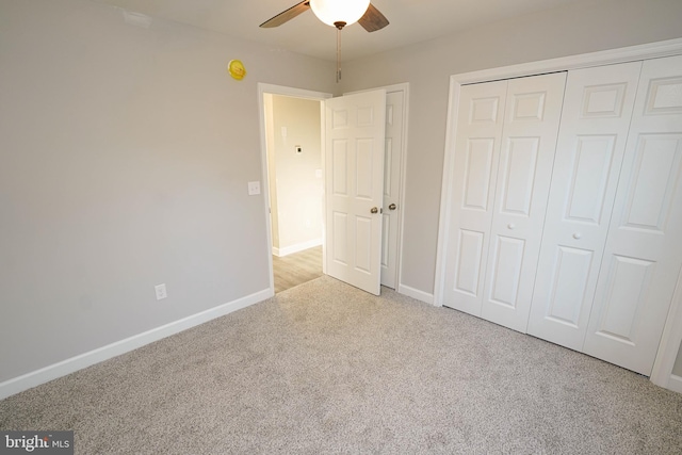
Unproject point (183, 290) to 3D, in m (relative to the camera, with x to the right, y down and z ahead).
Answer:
(-1.31, 0.52, 2.47)

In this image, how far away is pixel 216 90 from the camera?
237cm

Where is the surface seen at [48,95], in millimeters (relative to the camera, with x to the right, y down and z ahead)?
(-1708, -771, 1733)

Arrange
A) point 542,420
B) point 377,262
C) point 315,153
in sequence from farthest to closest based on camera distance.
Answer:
point 315,153
point 377,262
point 542,420

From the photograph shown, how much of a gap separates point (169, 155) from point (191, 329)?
1435 mm

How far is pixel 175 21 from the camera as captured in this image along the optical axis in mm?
2104

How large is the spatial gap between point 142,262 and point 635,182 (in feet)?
11.0

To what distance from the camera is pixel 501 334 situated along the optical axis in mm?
2416

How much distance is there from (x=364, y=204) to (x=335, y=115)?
0.97 m

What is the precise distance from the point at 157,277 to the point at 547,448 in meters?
2.69

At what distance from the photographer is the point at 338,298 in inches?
119

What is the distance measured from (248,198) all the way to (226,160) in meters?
0.39

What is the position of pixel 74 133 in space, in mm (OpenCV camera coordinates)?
(-1649, -579, 1834)

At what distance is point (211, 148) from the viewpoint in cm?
242

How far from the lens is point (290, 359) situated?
2.13 metres

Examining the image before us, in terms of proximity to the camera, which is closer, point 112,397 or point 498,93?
point 112,397

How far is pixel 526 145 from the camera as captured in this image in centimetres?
217

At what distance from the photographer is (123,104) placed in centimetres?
198

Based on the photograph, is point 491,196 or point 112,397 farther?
point 491,196

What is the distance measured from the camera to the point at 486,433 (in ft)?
5.10

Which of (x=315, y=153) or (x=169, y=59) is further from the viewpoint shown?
(x=315, y=153)

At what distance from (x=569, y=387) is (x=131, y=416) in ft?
8.59

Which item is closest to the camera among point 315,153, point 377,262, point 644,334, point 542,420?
point 542,420
